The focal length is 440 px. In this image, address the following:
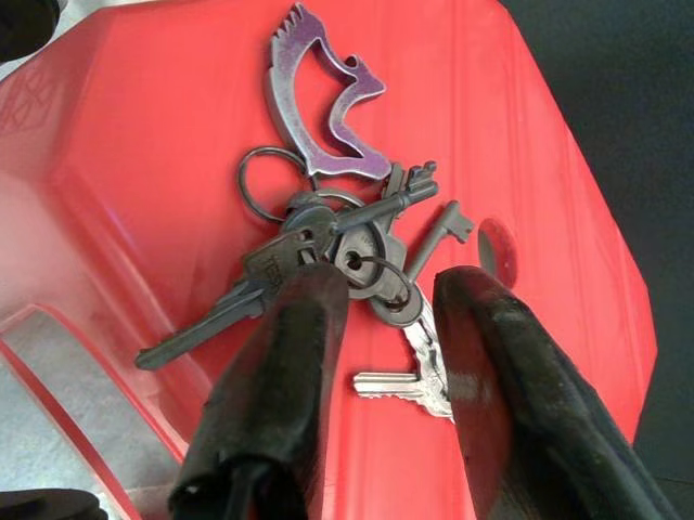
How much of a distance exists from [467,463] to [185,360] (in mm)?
66

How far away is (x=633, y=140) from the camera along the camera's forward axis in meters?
0.46

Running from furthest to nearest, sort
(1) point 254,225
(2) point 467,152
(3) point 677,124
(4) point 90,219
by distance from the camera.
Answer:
(3) point 677,124, (2) point 467,152, (1) point 254,225, (4) point 90,219

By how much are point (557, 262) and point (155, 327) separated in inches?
7.34

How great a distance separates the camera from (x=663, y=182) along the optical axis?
45.4 centimetres

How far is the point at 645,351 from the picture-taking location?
0.26 meters

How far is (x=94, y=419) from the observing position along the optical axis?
0.46m

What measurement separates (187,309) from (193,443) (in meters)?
0.05

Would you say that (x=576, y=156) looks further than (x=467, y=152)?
Yes

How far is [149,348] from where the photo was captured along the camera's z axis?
0.10 meters

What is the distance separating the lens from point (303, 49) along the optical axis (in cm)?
13.5

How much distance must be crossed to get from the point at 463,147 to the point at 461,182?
0.02m

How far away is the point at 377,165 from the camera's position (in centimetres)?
14.4

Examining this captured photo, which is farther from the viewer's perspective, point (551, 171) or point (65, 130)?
point (551, 171)

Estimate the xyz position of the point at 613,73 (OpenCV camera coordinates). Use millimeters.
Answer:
(271, -186, 450)

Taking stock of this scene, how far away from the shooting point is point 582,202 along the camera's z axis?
0.811 ft

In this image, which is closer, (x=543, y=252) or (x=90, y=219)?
(x=90, y=219)

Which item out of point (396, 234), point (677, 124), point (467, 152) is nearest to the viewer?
point (396, 234)

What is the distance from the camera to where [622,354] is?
24.2 cm

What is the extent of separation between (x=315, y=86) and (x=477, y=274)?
0.270ft

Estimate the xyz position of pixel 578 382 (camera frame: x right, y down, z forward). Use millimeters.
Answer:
(32, 18, 61)

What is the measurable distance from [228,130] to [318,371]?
0.262ft

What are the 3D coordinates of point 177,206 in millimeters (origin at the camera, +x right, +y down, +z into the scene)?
(-42, -11, 106)
